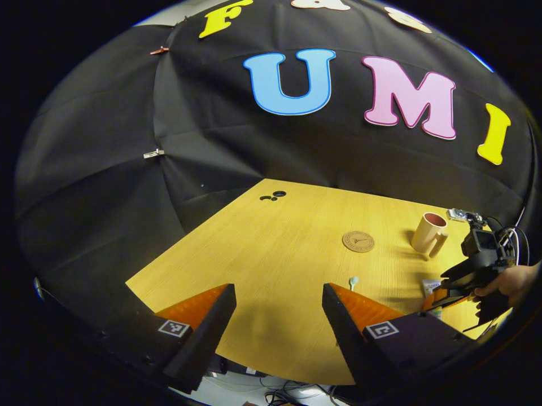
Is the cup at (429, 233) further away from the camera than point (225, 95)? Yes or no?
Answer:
no
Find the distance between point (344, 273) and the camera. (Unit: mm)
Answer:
Close to 329mm.
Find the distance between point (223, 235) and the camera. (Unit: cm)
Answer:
It's about 46.9cm away.
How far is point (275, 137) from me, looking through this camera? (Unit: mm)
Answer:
Point (275, 137) sits about 653mm away.
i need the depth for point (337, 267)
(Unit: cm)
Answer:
Point (337, 267) sits about 34.9cm away.
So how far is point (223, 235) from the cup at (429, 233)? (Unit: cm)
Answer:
My estimate is 54.0cm.
